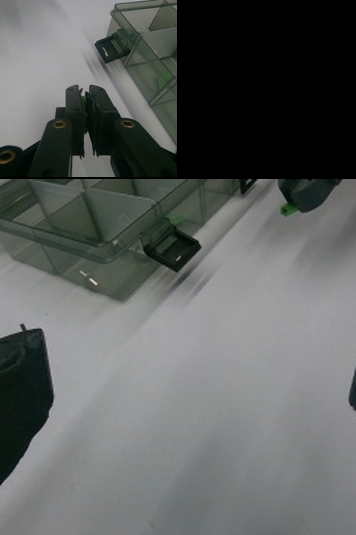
Relative to the camera, the black latch located at 110,46 sits at a depth of 6.3 inches.
The 3D distance between the black latch located at 110,46 and point 106,88 comes to 1.6 inches.
Straight-line distance, point 76,107 to point 22,32: 5.8 inches.
The extra depth of point 22,32 over point 57,97 is 1.6 inches.
Point 155,51 lies at a distance from point 57,97 of about 4.4 inches.
The distance from the camera to point 155,51 is 6.9 inches.
